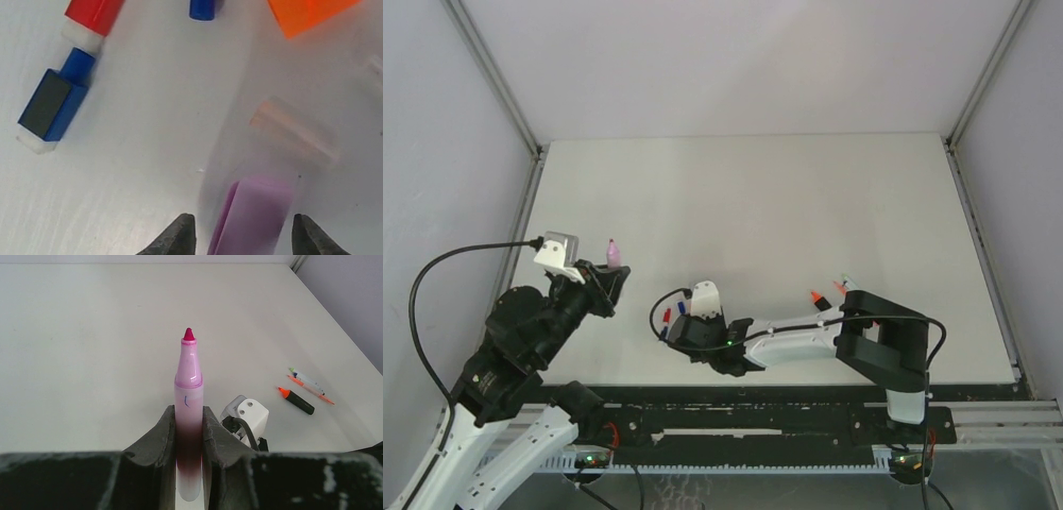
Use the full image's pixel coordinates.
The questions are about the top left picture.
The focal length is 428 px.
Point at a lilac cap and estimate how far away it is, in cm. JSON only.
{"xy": [249, 243], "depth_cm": 14.7}
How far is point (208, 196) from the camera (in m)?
0.159
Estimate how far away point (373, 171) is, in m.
0.150
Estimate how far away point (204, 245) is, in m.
0.162
